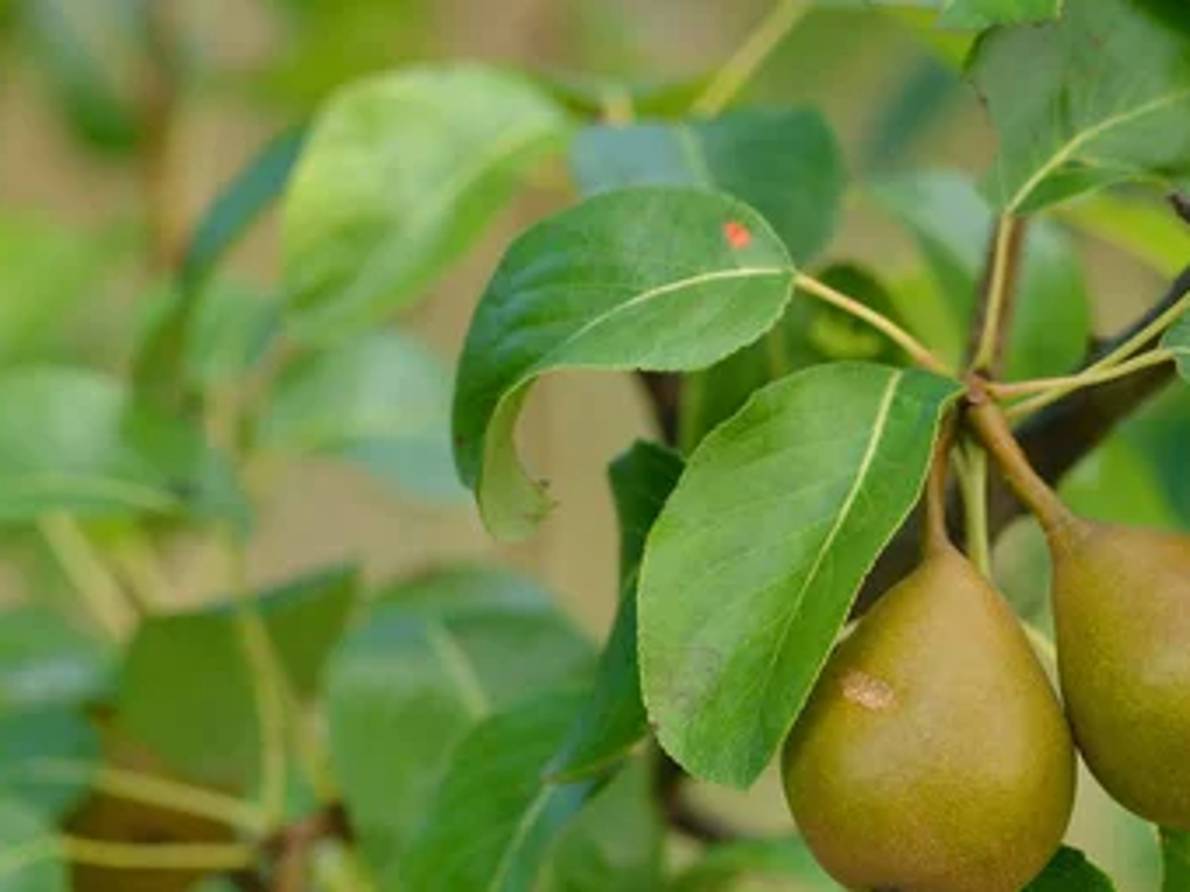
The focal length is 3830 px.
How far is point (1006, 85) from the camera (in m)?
0.745
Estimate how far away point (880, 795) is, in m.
0.646
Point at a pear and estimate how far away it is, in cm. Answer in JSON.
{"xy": [932, 750], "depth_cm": 64.3}
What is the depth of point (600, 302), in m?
0.680
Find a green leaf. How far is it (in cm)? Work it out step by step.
Position in the image: (775, 554)
Edge pixels: (673, 753), (873, 365)
Apparent size = sqrt((873 - 673)**2 + (753 - 365)**2) = 437 px
True size ~ 7.5 cm
Depth = focal length * true size / apparent size = 3830 * 7.5 / 437 = 65.7 cm
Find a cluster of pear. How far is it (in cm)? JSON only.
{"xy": [1002, 743], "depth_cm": 64.7}
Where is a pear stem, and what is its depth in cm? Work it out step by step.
Position in the image: (1013, 459)
Edge pixels: (967, 383), (1062, 533)
Apparent size = sqrt((1062 - 967)**2 + (533 - 383)**2) = 178 px
True size ~ 3.2 cm
Depth = focal length * true size / apparent size = 3830 * 3.2 / 178 = 68.9 cm
